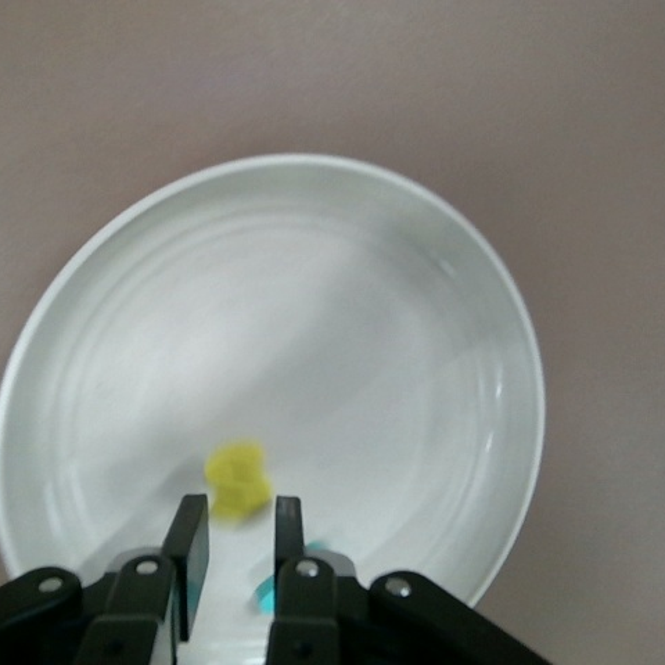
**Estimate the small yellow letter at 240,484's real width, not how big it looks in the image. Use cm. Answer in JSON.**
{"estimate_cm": 2}

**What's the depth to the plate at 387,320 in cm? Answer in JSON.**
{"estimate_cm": 21}

